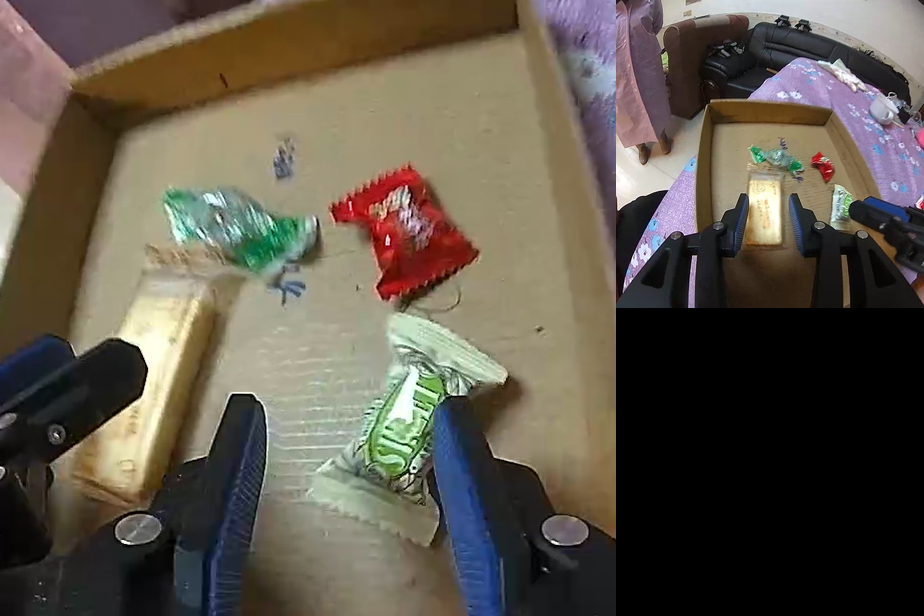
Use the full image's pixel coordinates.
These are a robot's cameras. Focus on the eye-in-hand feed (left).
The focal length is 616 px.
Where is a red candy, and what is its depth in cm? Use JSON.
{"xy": [404, 228], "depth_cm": 17.9}
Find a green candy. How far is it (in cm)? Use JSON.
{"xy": [237, 228], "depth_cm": 20.1}
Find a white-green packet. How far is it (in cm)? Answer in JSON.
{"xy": [404, 425], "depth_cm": 14.5}
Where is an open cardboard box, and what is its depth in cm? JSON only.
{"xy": [582, 181], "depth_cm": 14.7}
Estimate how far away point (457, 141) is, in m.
0.207
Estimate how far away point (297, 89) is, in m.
0.248
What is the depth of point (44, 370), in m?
0.178
